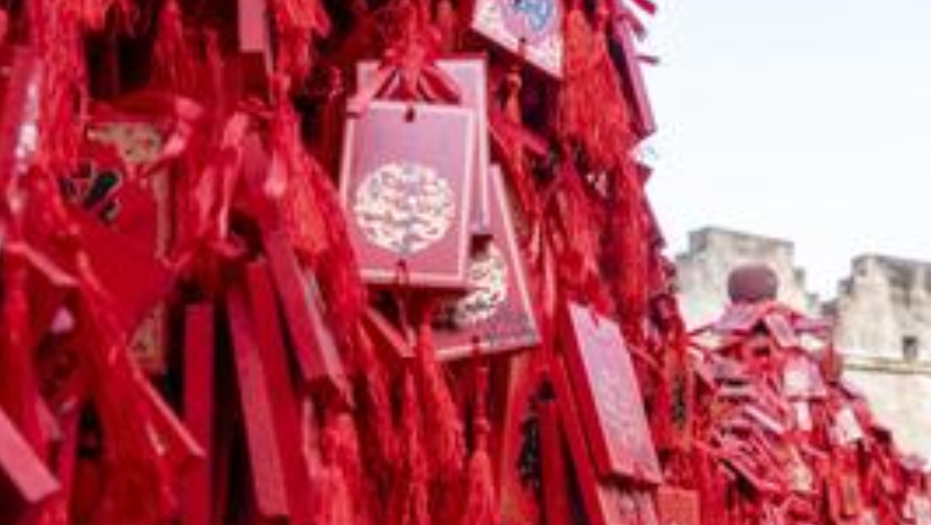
Question: How long is the hanging prayer tag at (411, 190), measured along its longest visible side (inches)? Return JSON.
Answer: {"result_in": 3.6}

Question: Tell me if the hanging prayer tag at (411, 190) would slide into a 1.1 inches opening without touching the sides. Return JSON.
Answer: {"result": false}

